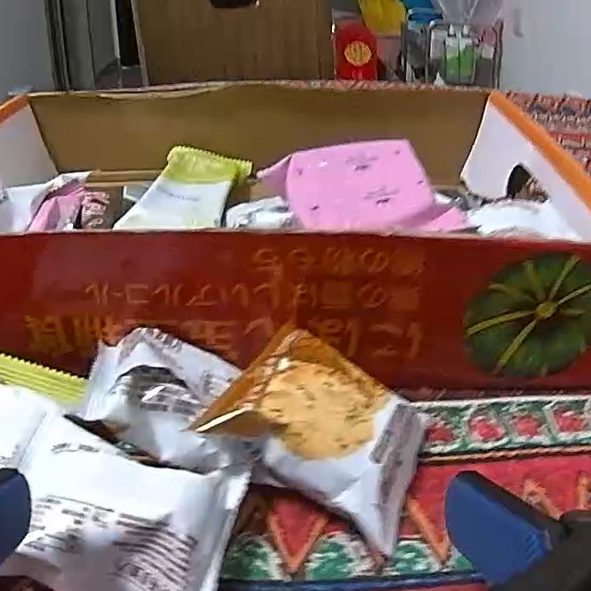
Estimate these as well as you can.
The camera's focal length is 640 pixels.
- After swapping the positions of the green packet located at <64, 388> and the orange cracker packet located at <340, 439> in an editor, which side of the orange cracker packet located at <340, 439> is the green packet located at <64, 388> on, left or right?
- right
- Of two statements, 'the green packet located at <64, 388> is left of the centre' and 'the green packet located at <64, 388> is right of the centre', which is true, the first or the second?
- the first
